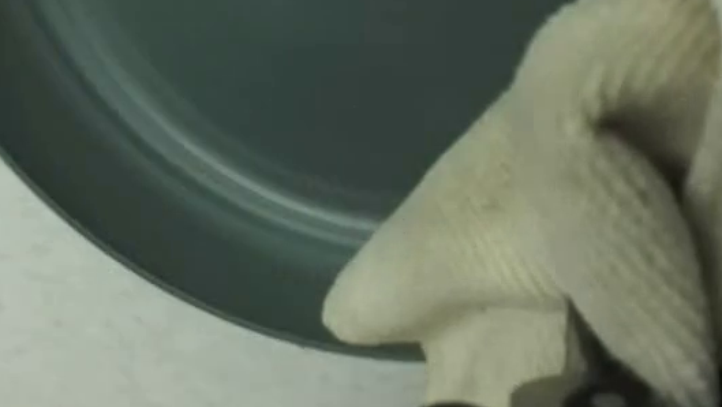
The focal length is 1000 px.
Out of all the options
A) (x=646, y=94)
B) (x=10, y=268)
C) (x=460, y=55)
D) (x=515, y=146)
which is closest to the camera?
(x=646, y=94)

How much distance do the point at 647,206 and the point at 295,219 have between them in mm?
163

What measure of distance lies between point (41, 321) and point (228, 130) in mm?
109

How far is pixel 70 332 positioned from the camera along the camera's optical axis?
0.342 meters

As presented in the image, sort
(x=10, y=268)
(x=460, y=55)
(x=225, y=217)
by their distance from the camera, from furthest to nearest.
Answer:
1. (x=10, y=268)
2. (x=225, y=217)
3. (x=460, y=55)

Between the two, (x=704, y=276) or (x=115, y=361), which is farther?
(x=115, y=361)

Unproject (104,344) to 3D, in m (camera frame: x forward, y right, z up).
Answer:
(0.341, -0.085, -0.047)

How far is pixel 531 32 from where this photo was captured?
249 millimetres

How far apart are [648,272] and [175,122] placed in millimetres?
180

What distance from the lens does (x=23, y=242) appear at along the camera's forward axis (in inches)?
13.01

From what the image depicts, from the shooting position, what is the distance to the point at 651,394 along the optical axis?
0.131 meters

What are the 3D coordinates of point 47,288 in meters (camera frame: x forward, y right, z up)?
(0.336, -0.101, -0.028)

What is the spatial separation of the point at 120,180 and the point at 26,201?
5.1 centimetres

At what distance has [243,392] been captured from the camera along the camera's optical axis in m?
0.336

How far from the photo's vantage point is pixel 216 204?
29.1 centimetres

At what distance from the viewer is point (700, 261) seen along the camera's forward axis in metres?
0.141

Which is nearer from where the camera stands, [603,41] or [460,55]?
[603,41]

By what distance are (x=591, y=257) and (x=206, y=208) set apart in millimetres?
171

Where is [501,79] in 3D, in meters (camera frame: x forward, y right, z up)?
(0.257, 0.036, 0.032)

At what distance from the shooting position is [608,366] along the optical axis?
0.138 m

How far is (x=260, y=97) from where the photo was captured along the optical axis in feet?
0.912

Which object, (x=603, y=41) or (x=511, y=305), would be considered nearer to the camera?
(x=603, y=41)

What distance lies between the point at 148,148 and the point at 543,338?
15.7 centimetres
